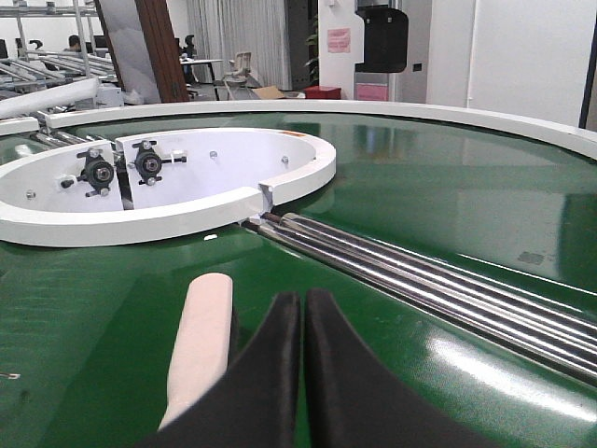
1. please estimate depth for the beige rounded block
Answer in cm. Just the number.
29.9
